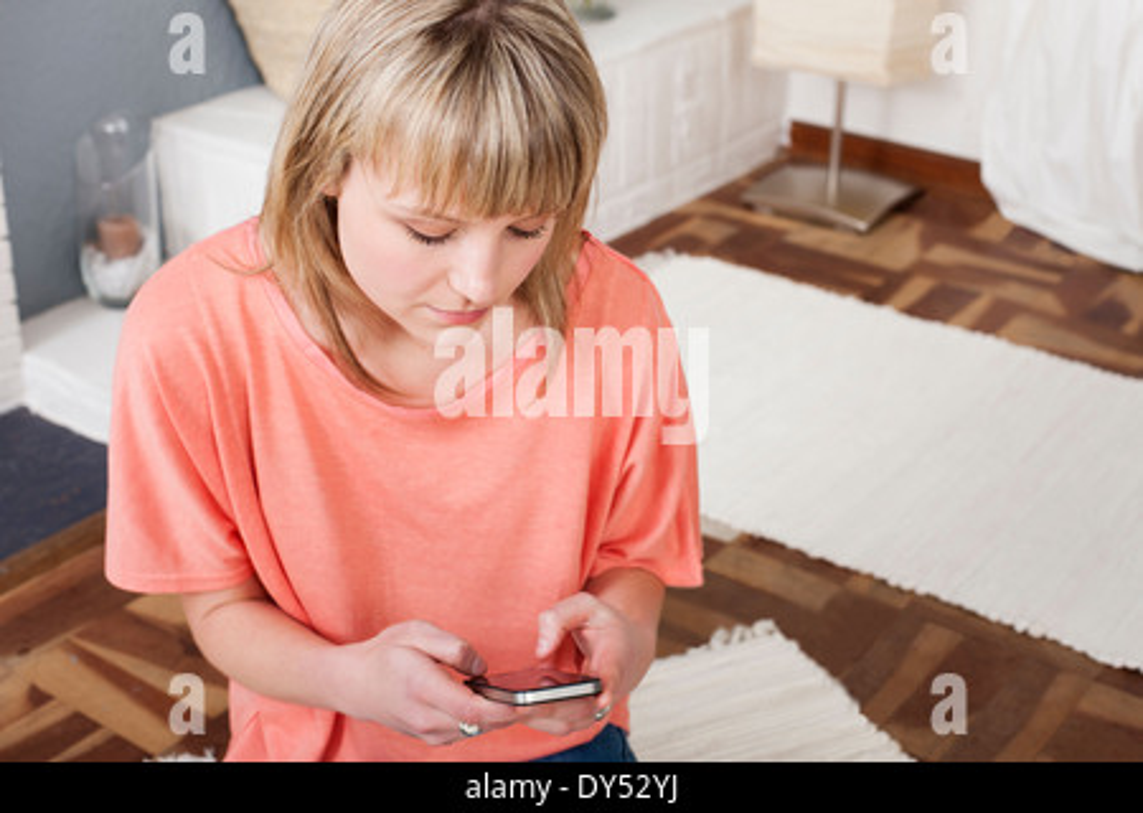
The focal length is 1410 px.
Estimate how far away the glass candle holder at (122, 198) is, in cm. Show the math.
Opposite edges: (114, 114), (121, 308)
Physical span ≈ 32.4 cm
Apparent span = √((121 − 114)² + (308 − 114)²) = 194 px
Depth = focal length × physical span ÷ apparent span = 1410 × 32.4 ÷ 194 = 235.5 cm
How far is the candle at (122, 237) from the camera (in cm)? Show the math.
Opposite edges: (96, 239), (143, 239)
Physical span ≈ 7.7 cm
Apparent span = 143 − 96 = 47 px
Depth = focal length × physical span ÷ apparent span = 1410 × 7.7 ÷ 47 = 231.0 cm
